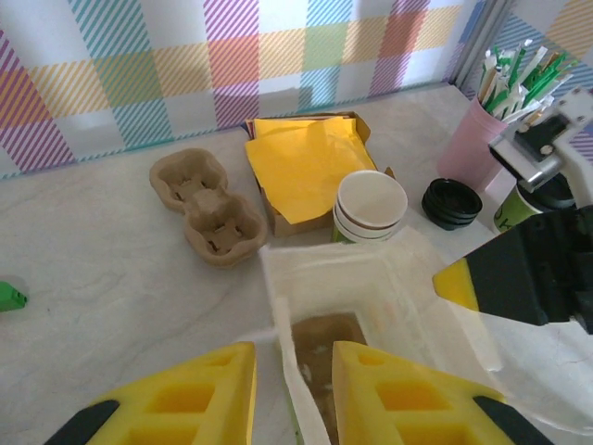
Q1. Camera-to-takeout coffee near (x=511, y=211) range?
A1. 56.6 centimeters from the camera.

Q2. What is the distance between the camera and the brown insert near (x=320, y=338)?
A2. It's 46.4 centimeters away.

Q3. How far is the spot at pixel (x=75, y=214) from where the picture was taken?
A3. About 57.4 centimeters from the camera.

